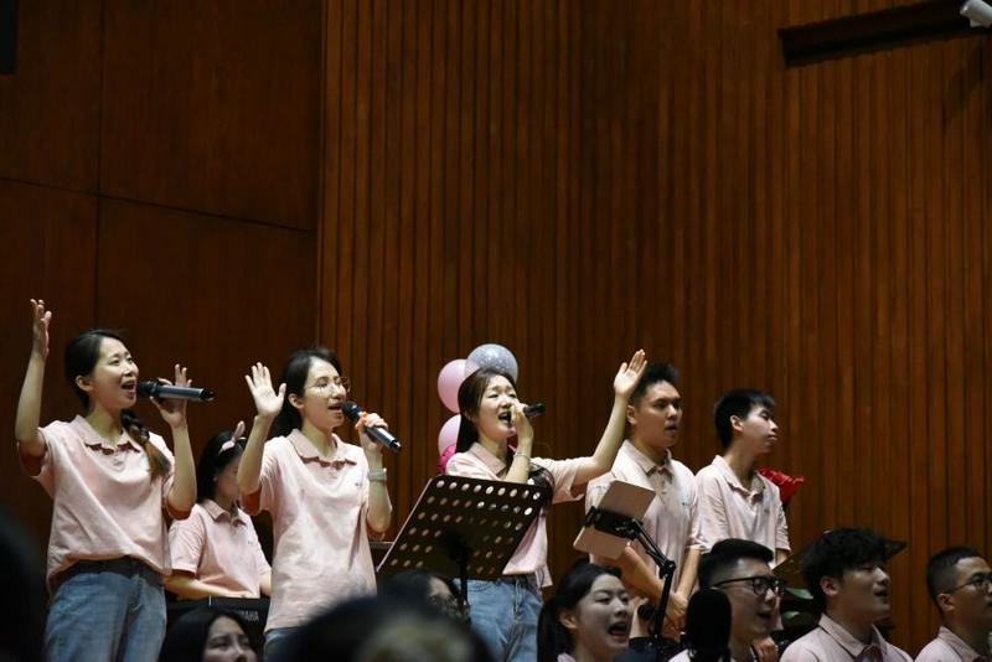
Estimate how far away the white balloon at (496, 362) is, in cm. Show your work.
Edges: (466, 359), (518, 368)
Physical span: about 22.4 cm
Span in pixels = sqrt((518 - 466)^2 + (368 - 359)^2) = 53 px
Focal length: about 2620 px
Distance from the camera = focal length * physical span / span in pixels = 2620 * 22.4 / 53 = 1107.3 cm
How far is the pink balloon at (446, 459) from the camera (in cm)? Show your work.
Edges: (454, 445), (439, 473)
Physical span: about 12.2 cm
Span in pixels = sqrt((454 - 439)^2 + (473 - 445)^2) = 32 px
Distance from the camera = focal length * physical span / span in pixels = 2620 * 12.2 / 32 = 998.9 cm
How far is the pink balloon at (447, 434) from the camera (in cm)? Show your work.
Edges: (459, 414), (439, 454)
Physical span: about 18.5 cm
Span in pixels = sqrt((459 - 439)^2 + (454 - 414)^2) = 45 px
Distance from the camera = focal length * physical span / span in pixels = 2620 * 18.5 / 45 = 1077.1 cm
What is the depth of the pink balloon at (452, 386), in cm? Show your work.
Edges: (461, 358), (450, 412)
Physical span: about 23.6 cm
Span in pixels = sqrt((461 - 450)^2 + (412 - 358)^2) = 55 px
Distance from the camera = focal length * physical span / span in pixels = 2620 * 23.6 / 55 = 1124.2 cm
